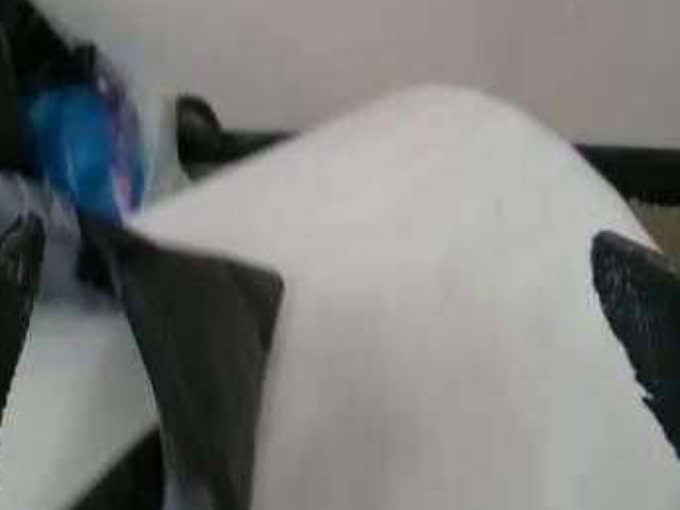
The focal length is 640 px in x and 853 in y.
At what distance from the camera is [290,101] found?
751mm

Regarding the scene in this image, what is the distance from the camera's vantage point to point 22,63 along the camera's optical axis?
2.711ft

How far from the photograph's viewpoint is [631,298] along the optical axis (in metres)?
0.12

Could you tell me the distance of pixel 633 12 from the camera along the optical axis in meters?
0.48

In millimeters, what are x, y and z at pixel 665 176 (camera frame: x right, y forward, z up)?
(272, 592, 51)

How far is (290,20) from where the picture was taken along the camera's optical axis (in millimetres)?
634

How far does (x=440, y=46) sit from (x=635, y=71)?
0.15 meters

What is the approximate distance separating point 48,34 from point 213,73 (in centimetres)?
27.9

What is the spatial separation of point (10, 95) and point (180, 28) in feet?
0.78

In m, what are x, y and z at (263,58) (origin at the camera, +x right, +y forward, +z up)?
(-0.088, 0.706, 0.165)

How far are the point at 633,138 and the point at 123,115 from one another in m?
0.58

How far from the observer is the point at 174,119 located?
2.821 feet

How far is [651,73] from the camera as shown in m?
0.52

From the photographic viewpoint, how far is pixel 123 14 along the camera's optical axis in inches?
29.51

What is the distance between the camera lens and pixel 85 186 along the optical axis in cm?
75.0

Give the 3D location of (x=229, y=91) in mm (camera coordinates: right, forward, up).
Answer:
(-142, 793, 155)
